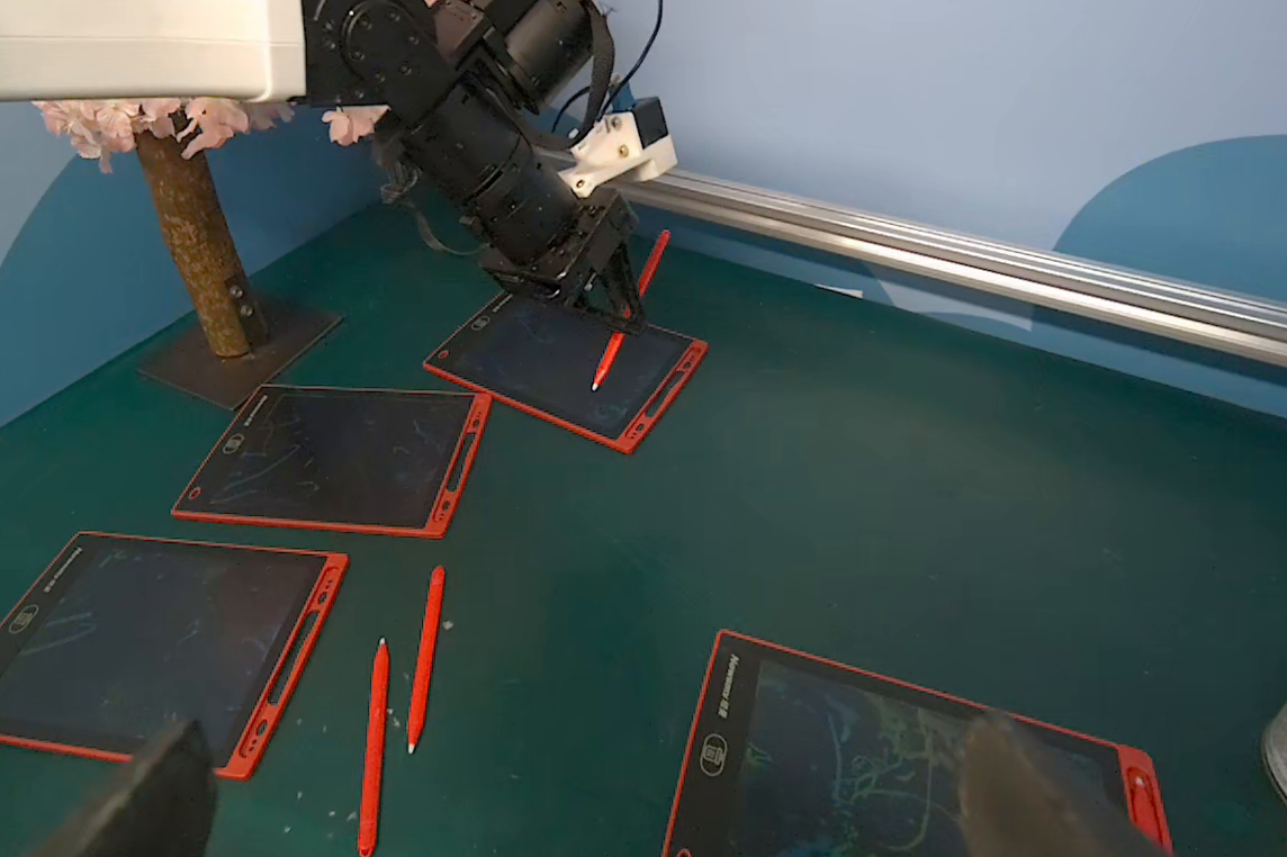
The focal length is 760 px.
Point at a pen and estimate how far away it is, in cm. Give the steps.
Position in the image: (428, 643)
Opposite edges: (411, 753), (439, 567)
Span in the image = sqrt((439 - 411)**2 + (753 - 567)**2) = 188 px
Real span ~ 11.4 cm
Depth = focal length * real span / span in the image = 760 * 11.4 / 188 = 46.1 cm
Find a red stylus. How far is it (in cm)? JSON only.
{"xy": [376, 728], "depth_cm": 44.4}
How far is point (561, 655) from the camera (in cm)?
47.2
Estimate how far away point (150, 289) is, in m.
0.771
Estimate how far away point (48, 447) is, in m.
0.669
